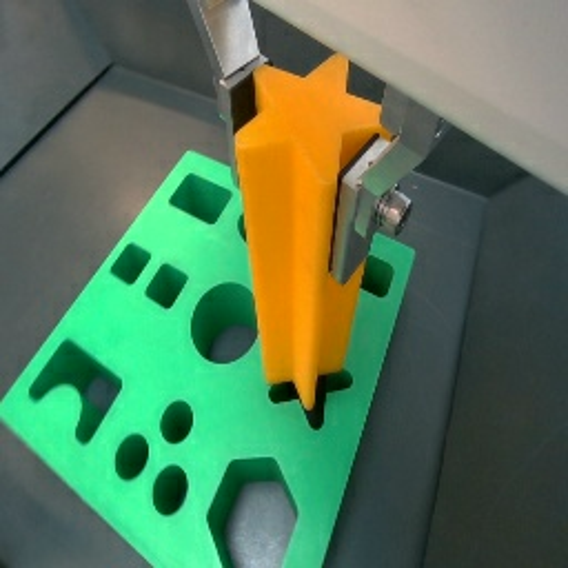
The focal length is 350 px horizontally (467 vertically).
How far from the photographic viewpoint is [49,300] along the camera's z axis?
343mm

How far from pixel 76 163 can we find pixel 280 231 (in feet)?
1.318

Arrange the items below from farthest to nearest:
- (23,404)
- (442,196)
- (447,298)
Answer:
(442,196)
(447,298)
(23,404)

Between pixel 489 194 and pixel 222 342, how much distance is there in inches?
11.72

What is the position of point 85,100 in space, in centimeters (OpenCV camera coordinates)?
(-27.6, -19.7, 49.2)

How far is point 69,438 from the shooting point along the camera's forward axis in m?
0.230

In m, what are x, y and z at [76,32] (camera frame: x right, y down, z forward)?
(-0.292, -0.274, 0.497)

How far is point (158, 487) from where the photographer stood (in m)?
0.219

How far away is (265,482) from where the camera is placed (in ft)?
0.838

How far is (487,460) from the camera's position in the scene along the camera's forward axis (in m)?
0.226

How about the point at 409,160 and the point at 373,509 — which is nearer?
the point at 409,160

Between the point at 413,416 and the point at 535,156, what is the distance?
23.9cm

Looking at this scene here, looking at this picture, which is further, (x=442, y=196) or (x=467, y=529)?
(x=442, y=196)

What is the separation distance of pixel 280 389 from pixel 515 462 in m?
0.151

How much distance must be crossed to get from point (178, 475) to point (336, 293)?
0.148 m

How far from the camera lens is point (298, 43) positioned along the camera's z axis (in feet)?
1.224

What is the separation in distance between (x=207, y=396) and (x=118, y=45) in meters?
0.450

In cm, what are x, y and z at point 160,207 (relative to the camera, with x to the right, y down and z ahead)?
(-10.8, -5.3, 31.9)

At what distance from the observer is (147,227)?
0.309 meters

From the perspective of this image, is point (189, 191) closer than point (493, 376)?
No

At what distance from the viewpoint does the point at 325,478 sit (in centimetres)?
20.8

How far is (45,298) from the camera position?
344mm

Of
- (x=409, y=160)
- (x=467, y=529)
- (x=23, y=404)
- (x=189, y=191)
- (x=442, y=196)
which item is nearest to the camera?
(x=409, y=160)
